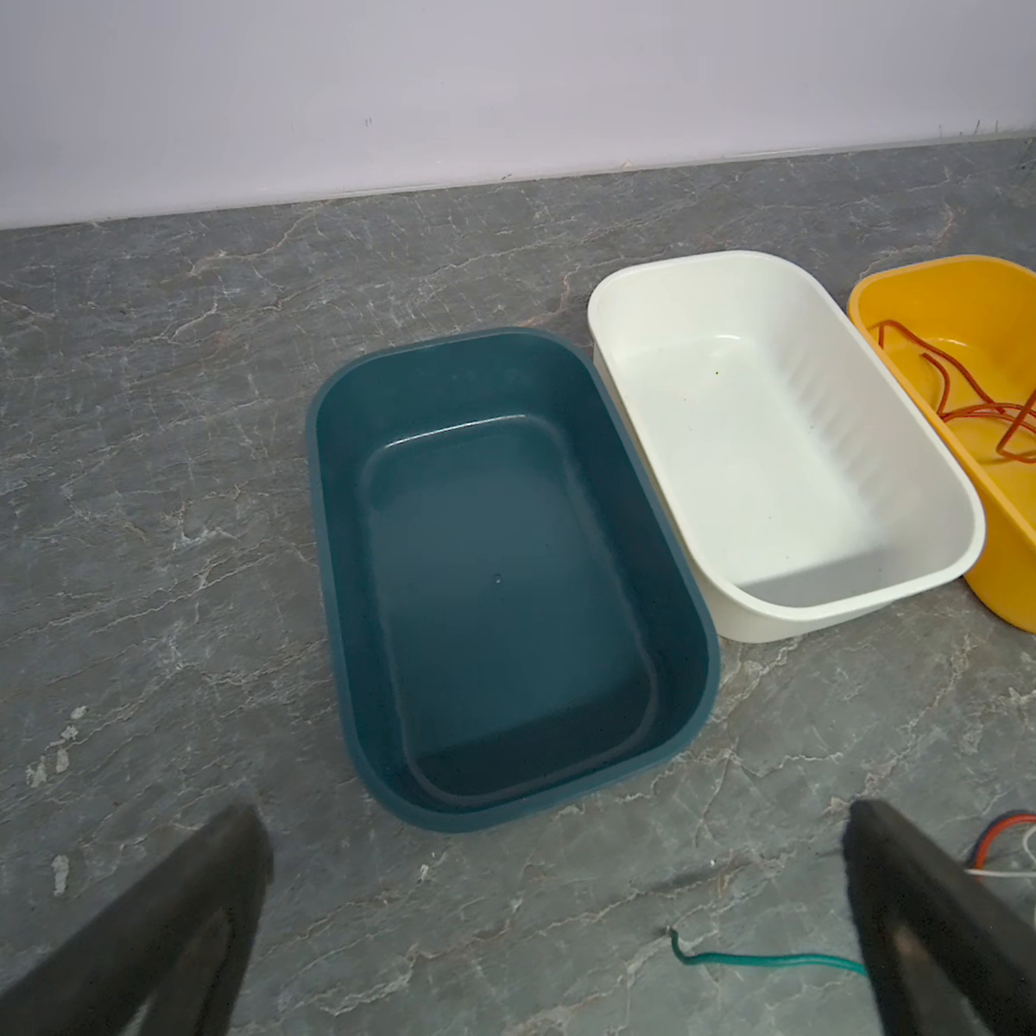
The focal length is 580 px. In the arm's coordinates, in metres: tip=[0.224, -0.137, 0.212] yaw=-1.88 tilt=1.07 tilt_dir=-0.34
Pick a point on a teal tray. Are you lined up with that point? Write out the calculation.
Teal tray: pixel (512, 584)
Where the gripper would land if it went straight down: (509, 906)
Error right in the picture ≈ -0.002 m
Error up in the picture ≈ 0.146 m
Picture right, in the arm's axes = (cos(yaw), sin(yaw)) = (cos(-1.88), sin(-1.88)) = (-0.304, -0.953)
Picture up, in the arm's axes = (-sin(yaw), cos(yaw)) = (0.953, -0.304)
Move = error right * picture right + error up * picture up = -0.002 * (-0.304, -0.953) + 0.146 * (0.953, -0.304) = (0.140, -0.042) m
Target = tip + move = (0.224, -0.137) + (0.140, -0.042) = (0.364, -0.179) m
Distance to move = sqrt(0.140^2 + (-0.042)^2) = 0.146 m
Lined up (within 0.02 m)? 0.146 >= 0.02, so no
